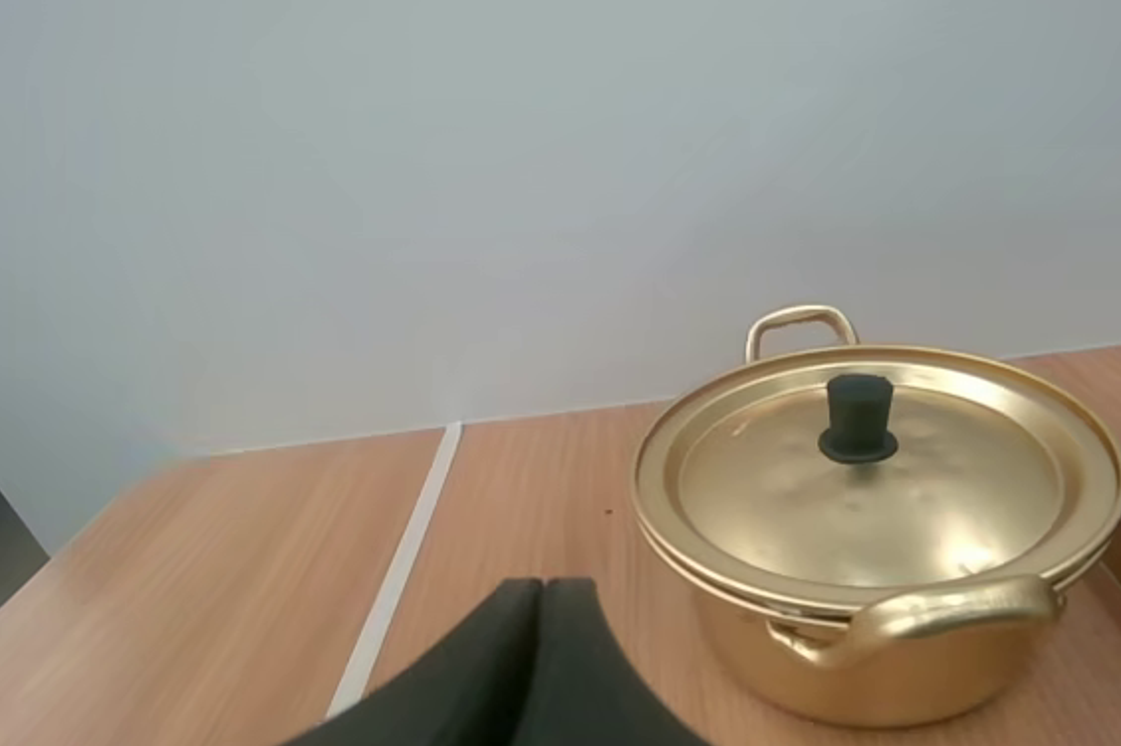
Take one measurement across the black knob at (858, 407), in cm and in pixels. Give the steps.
Physical size ≈ 3.2 cm
Opposite edges: (858, 373), (858, 463)
Size in the image = 463 - 373 = 90 px
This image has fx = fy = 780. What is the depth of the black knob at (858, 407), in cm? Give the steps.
Depth = focal length × physical size / size in the image = 780 × 3.2 / 90 = 27.7 cm
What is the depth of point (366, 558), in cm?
39.7
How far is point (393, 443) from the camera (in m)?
0.508
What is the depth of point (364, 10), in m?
0.391
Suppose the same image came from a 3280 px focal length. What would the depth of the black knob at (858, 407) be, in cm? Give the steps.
Depth = focal length × physical size / size in the image = 3280 × 3.2 / 90 = 116.6 cm
